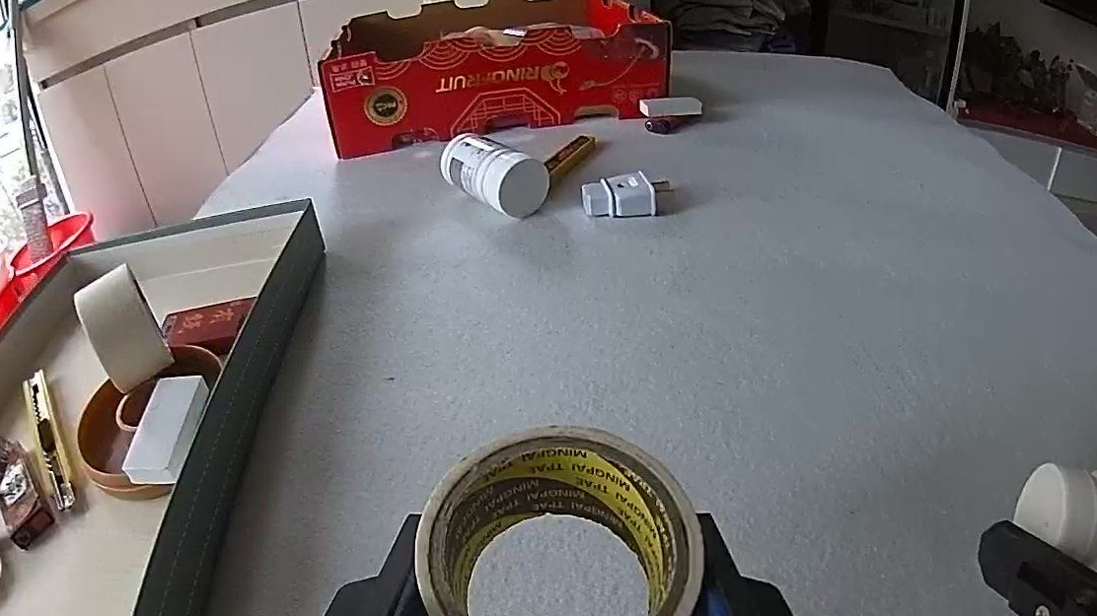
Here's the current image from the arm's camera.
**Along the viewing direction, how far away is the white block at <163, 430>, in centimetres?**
I'd say 19.9 centimetres.

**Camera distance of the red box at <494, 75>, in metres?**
The red box at <494, 75> sits about 0.442 metres away.

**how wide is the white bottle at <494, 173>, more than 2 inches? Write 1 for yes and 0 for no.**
0

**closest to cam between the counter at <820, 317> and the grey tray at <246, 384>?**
Closer: the grey tray

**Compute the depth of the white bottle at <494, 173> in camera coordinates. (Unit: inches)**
The depth is 13.5 inches.

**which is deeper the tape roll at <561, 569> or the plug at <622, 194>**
the plug

